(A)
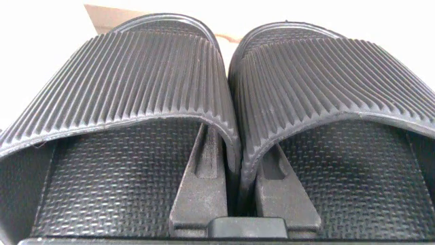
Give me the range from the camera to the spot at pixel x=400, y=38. 45.7 cm
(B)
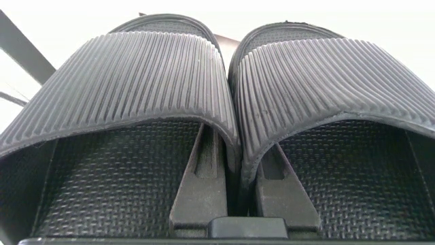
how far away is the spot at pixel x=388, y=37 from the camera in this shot 41.3 cm
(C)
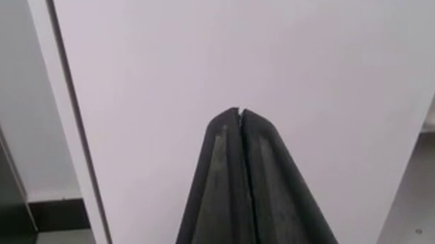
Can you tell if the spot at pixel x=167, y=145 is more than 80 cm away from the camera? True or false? False
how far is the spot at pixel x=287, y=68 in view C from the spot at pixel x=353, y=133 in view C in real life 8.2 cm
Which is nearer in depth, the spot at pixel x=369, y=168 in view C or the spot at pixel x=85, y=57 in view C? The spot at pixel x=85, y=57 in view C
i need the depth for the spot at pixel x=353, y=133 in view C 33.7 cm
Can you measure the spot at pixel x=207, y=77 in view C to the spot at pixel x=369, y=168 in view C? 15.9 cm
